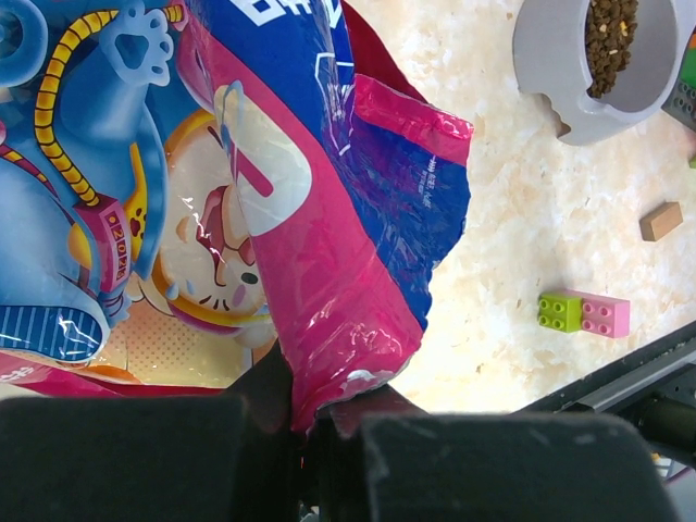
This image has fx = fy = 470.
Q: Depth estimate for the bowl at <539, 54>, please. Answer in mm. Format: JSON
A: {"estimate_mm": 411}
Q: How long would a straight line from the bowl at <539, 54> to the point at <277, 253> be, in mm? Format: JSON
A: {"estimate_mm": 406}
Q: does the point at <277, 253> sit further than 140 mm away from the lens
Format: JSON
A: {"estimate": false}
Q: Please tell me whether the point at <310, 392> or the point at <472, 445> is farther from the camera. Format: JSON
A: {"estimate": "point at <310, 392>"}
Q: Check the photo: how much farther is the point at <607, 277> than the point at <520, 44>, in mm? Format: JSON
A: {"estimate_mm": 99}
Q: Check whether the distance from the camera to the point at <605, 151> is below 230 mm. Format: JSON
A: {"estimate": false}
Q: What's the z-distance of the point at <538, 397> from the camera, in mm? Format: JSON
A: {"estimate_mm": 490}
